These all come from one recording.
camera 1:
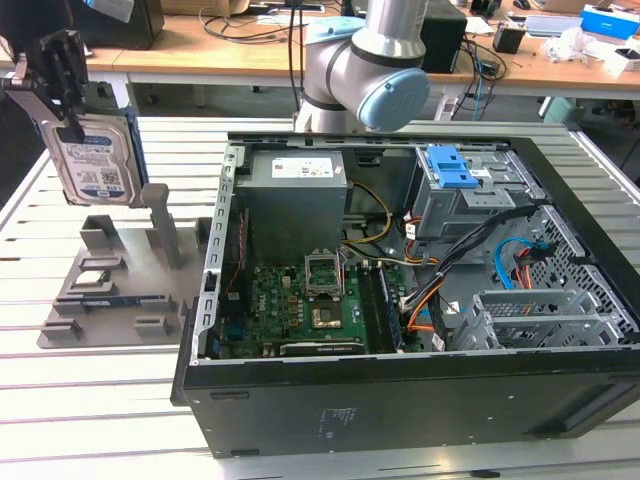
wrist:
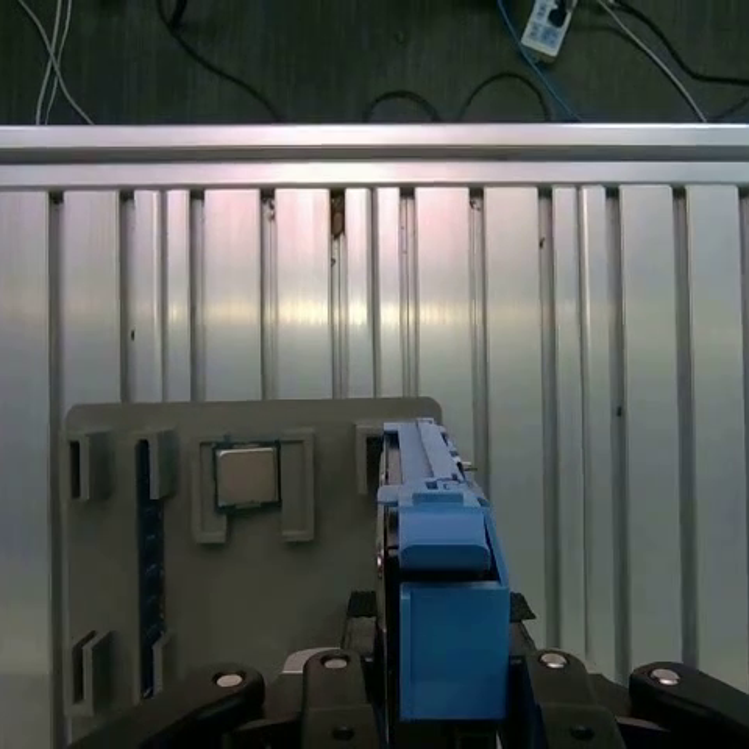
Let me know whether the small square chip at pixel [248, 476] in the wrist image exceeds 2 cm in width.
yes
